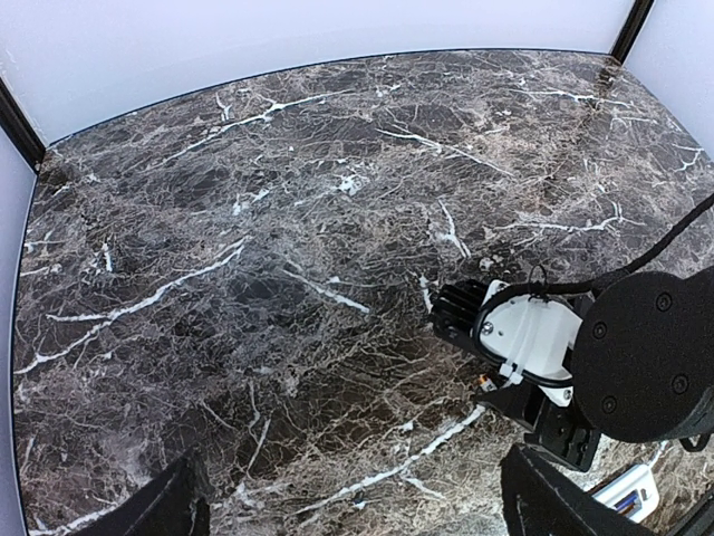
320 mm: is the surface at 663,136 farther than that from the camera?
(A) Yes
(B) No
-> A
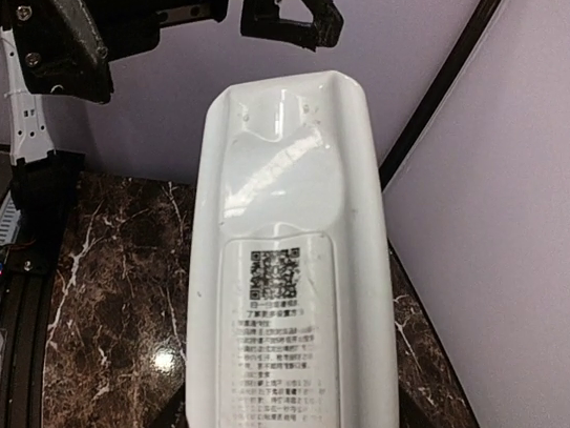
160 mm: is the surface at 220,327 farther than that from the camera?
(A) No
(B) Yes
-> A
